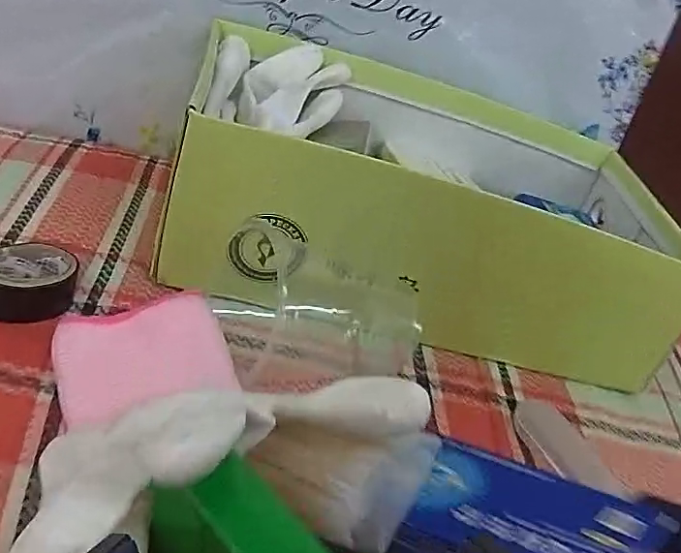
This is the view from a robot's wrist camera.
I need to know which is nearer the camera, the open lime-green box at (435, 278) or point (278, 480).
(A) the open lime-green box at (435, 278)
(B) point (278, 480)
(B) point (278, 480)
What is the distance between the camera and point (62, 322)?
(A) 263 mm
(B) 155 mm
(A) 263 mm
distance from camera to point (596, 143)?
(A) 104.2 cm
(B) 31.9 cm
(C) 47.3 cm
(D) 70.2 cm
(C) 47.3 cm
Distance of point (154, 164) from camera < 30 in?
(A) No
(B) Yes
(B) Yes
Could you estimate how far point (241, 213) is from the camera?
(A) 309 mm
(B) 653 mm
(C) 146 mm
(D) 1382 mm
(A) 309 mm
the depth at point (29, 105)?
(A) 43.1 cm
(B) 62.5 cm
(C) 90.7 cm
(A) 43.1 cm
